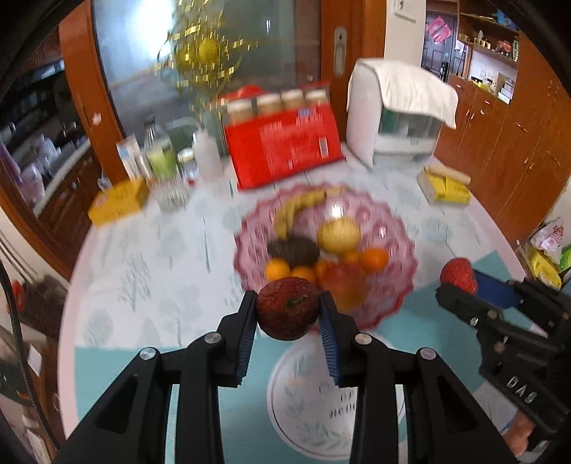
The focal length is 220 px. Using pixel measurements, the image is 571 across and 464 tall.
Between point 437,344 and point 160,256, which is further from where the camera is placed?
point 160,256

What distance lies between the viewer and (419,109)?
0.358m

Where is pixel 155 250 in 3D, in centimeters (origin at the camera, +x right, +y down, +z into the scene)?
(-26.5, 1.8, 39.8)

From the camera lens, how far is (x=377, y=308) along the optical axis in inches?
10.16

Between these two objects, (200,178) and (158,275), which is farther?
(200,178)

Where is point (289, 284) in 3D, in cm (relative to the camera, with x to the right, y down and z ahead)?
(0.3, 2.1, 11.0)

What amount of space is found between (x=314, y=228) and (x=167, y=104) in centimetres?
52.6

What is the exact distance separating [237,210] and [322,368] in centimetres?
34.4

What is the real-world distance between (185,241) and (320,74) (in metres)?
0.559

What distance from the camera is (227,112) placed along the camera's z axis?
38.9cm

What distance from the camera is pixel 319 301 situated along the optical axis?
0.110 meters

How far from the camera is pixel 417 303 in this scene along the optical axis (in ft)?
1.019

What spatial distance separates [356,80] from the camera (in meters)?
0.411

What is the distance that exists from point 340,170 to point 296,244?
0.310 meters

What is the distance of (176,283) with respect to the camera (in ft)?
1.153

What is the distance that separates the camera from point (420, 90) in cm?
34.4

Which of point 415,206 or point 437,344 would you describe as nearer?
point 437,344
